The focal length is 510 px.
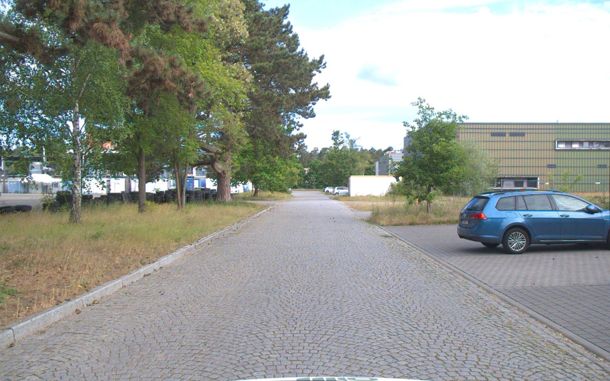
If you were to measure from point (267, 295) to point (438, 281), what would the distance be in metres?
3.29

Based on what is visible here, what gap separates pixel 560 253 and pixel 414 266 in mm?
4233

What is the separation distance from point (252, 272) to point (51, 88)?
37.8ft

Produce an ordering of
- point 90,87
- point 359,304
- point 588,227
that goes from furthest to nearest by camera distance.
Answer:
point 90,87 → point 588,227 → point 359,304

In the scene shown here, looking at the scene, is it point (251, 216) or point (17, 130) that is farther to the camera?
point (251, 216)

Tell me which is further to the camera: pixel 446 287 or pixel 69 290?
pixel 446 287

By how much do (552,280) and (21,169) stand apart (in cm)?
1539

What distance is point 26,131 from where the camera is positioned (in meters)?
16.4

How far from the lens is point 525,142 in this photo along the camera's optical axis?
247 feet

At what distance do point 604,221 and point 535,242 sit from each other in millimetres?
1768

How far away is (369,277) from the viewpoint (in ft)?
29.3

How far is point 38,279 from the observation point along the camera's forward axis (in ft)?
24.5

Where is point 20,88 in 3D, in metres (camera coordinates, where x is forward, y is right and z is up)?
(15.06, -8.50, 2.76)

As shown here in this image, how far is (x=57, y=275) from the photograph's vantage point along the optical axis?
781cm

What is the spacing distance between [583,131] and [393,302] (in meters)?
79.0

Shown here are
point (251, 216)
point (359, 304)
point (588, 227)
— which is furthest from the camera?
point (251, 216)

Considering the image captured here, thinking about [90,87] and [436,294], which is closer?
[436,294]

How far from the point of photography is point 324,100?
119ft

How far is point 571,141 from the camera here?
2964 inches

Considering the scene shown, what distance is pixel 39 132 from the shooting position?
16.4m

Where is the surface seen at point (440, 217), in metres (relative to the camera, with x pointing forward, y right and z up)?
(22.74, 5.79, -1.26)

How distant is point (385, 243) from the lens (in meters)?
15.0

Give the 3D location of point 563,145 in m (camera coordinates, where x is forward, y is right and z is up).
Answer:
(75.32, 37.19, 5.90)
